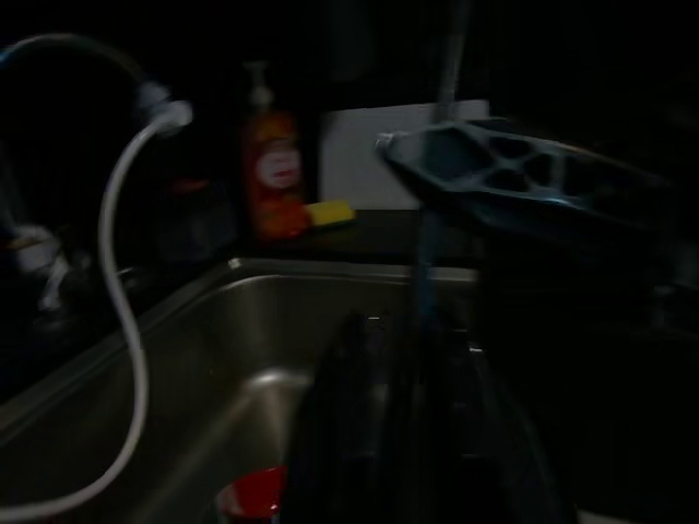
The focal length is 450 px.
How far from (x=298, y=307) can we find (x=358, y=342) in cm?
56.9

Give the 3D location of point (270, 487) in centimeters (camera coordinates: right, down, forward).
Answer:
(-8.5, 24.9, 48.5)

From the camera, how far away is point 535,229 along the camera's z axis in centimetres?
9.4

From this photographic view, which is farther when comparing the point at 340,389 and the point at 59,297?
the point at 59,297

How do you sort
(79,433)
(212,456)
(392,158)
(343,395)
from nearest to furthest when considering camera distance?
(343,395) → (392,158) → (79,433) → (212,456)

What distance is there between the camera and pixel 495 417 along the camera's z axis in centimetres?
6.8

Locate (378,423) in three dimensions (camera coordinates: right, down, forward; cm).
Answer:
(0.5, 2.5, 6.8)

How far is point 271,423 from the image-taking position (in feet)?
2.086

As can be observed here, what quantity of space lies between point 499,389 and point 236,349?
0.609 meters

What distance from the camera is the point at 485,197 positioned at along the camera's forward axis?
9.2 centimetres

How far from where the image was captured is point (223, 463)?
56.3cm

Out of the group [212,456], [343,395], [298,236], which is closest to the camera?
[343,395]

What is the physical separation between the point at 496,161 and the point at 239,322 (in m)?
0.587

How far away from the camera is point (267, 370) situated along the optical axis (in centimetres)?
67.3

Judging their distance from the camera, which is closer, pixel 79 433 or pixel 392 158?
pixel 392 158

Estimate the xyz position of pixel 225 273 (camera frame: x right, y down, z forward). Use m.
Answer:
(-0.183, 0.018, 0.660)

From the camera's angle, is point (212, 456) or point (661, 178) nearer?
point (661, 178)

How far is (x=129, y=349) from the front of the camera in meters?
0.493

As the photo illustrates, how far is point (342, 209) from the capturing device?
745mm

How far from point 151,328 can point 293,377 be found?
0.232 metres

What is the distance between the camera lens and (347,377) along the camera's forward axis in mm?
76
